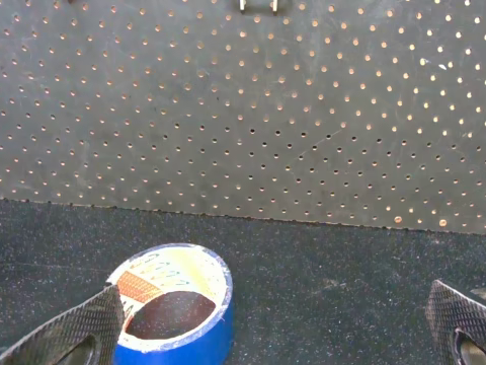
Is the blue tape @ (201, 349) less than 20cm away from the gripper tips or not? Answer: yes
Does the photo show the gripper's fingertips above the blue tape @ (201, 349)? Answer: yes
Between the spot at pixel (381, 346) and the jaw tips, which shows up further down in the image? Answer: the spot at pixel (381, 346)
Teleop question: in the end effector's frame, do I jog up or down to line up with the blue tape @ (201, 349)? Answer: down
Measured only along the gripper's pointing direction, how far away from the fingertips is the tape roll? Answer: 13.2cm
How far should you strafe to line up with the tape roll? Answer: left: 8.3cm
